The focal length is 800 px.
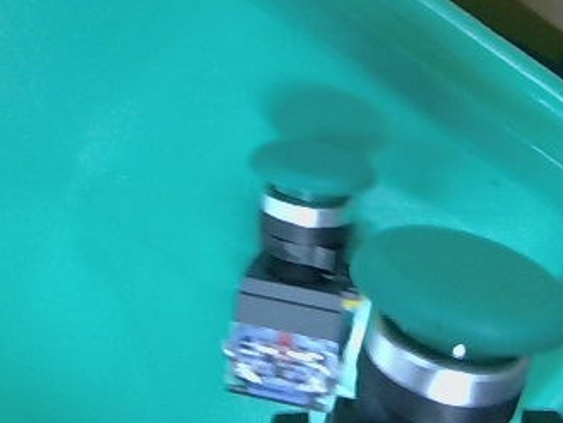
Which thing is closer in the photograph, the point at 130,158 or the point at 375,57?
the point at 375,57

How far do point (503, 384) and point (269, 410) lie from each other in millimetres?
171

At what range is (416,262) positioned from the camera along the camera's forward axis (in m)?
0.141

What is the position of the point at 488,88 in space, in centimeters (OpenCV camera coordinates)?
(6.0, -3.6, 22.4)

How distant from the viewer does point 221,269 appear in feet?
0.910

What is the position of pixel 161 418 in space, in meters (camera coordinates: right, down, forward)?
(-0.043, 0.075, 0.297)

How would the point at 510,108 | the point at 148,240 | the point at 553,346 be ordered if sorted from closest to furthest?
the point at 553,346 < the point at 510,108 < the point at 148,240

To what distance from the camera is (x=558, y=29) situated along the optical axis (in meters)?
0.235

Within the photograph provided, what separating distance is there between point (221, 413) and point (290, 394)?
4.9 cm

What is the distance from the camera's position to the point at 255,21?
0.253 metres

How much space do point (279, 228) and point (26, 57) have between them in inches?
4.31

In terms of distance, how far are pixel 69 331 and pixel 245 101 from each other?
108mm

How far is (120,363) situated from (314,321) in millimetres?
90

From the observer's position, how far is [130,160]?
27.5 centimetres

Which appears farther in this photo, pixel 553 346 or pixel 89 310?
pixel 89 310

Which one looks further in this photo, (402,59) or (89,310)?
(89,310)

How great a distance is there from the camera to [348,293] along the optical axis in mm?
241

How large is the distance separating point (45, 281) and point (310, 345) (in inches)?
4.22

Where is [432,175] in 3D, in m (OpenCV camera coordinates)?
(0.048, -0.011, 0.252)

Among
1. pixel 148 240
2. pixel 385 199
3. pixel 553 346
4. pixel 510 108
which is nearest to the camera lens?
pixel 553 346

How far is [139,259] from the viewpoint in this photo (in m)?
0.284

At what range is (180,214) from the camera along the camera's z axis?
0.905 ft

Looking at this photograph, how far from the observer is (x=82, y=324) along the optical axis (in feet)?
0.970
